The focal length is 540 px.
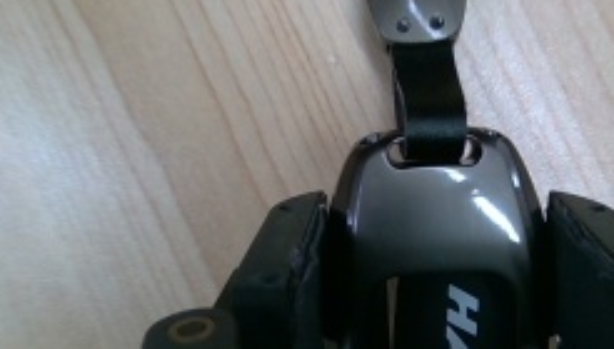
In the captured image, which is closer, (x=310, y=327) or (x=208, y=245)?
(x=310, y=327)

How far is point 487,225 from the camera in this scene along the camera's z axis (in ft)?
0.26

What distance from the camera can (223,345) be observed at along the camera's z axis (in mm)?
65

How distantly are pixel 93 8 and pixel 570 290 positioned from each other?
11.5 cm

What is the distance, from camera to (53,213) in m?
0.13

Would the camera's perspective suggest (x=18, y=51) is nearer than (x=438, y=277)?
No

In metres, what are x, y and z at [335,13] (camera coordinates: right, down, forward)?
(0.007, -0.035, 0.122)

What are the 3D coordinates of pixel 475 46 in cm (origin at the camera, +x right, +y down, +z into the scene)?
(3.7, -2.8, 11.7)

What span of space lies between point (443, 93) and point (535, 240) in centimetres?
2.7

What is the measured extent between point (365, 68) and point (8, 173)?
8.2 cm

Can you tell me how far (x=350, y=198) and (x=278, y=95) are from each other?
1.85 inches

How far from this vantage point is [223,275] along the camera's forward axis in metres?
0.12

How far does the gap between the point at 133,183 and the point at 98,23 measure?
36 mm

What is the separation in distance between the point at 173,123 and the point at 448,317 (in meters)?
0.08

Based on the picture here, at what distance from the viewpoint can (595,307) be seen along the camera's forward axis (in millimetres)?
70

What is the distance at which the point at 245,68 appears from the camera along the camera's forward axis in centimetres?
12.4

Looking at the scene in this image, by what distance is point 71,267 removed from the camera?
5.00 inches

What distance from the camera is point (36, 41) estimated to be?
131mm

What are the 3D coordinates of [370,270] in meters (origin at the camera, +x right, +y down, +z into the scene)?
(0.010, 0.014, 0.080)

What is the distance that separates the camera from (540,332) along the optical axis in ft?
0.26

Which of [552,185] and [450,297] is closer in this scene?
[450,297]
